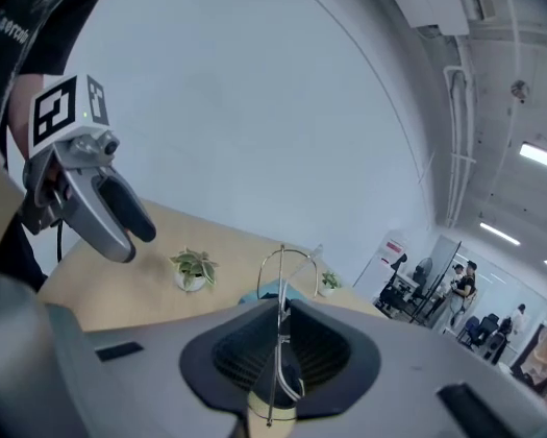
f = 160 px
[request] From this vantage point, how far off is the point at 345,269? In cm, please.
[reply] 153.4
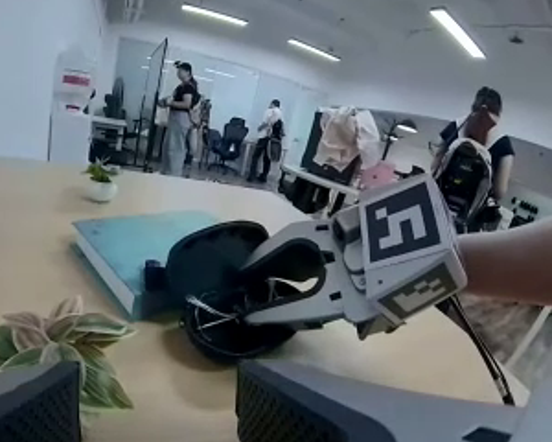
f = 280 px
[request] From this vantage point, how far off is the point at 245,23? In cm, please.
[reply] 463.4
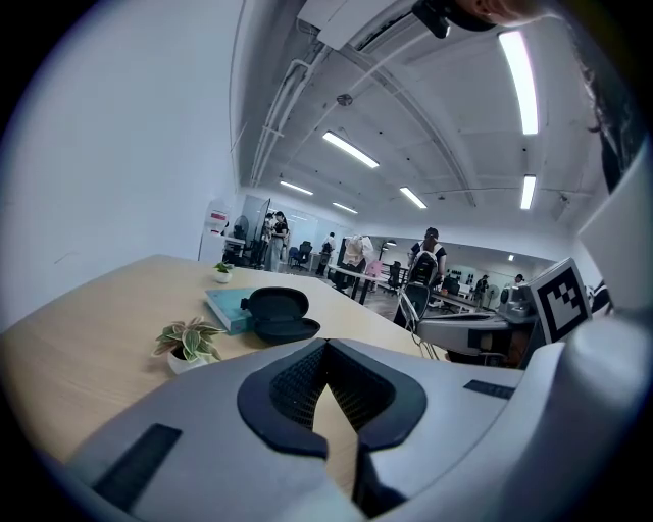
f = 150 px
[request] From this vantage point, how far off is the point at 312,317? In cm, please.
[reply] 46.0
